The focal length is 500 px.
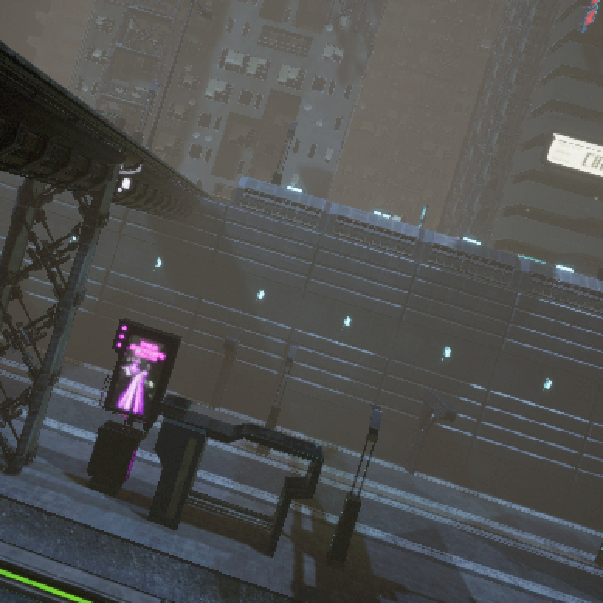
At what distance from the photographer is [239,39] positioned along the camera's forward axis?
139ft

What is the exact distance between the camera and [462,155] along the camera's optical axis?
52.7 m

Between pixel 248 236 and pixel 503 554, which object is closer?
pixel 503 554

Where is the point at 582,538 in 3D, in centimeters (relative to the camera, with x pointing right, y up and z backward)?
(1496, -1251, -3024)

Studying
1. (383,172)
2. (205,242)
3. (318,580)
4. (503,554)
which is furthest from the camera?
(383,172)

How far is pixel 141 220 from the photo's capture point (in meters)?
29.7

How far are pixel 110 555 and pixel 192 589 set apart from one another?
9.05ft

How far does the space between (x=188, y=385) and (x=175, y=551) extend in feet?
48.7

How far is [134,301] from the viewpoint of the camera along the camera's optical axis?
30180mm

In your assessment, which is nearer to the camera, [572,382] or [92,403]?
[92,403]

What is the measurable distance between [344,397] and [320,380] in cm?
178

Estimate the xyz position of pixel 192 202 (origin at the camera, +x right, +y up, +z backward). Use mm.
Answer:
(-6467, 5940, -28209)

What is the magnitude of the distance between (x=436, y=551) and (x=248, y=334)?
14402 mm

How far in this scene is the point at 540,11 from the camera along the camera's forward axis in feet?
162

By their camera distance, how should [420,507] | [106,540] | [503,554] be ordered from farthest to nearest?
[420,507], [503,554], [106,540]

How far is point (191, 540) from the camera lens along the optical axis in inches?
691

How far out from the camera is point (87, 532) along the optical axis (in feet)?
53.5

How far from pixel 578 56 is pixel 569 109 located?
165 inches

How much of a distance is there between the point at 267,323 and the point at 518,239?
2381 cm

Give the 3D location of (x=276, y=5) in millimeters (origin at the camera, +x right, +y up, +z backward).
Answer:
(-2387, 27936, -43458)

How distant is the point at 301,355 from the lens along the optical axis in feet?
101

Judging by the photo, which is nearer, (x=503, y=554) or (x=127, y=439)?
(x=127, y=439)

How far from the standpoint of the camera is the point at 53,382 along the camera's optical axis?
17832mm
